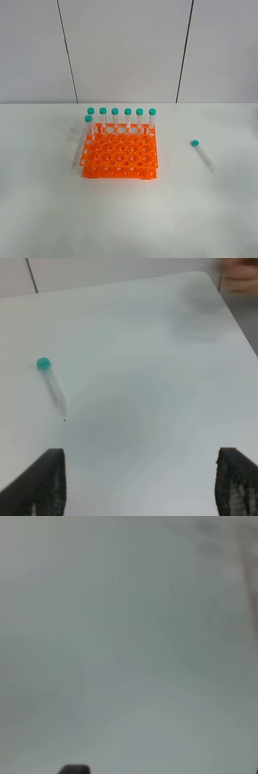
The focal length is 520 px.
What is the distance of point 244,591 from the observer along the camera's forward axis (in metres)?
0.450

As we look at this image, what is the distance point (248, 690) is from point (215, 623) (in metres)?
0.069

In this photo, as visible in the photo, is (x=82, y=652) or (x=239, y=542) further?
(x=239, y=542)

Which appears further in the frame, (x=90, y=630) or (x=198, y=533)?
(x=198, y=533)

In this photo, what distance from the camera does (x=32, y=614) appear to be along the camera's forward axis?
420mm

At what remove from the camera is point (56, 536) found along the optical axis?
1.588ft

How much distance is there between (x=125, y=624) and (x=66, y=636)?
4.8 centimetres

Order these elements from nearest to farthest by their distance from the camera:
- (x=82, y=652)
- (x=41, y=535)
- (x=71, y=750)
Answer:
1. (x=71, y=750)
2. (x=82, y=652)
3. (x=41, y=535)

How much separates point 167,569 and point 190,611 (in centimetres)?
5.3

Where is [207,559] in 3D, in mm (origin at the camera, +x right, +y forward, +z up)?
(72, 475, 78)

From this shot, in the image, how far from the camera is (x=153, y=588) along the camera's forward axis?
0.447 meters

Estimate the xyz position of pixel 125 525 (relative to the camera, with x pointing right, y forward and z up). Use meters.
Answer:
(-0.003, 0.499, 0.112)

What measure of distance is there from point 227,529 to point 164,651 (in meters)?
0.168

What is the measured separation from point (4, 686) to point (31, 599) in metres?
0.088

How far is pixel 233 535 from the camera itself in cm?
49.8

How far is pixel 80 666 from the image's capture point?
389 mm

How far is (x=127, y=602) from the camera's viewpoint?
435 mm

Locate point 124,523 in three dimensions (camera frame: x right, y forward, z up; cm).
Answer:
(-0.4, 50.2, 11.5)

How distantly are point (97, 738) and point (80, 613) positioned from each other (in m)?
0.116

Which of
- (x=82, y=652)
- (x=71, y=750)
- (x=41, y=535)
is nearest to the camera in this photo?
(x=71, y=750)

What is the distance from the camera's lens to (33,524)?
49.3cm

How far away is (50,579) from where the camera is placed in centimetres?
44.8

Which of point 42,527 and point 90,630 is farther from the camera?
point 42,527
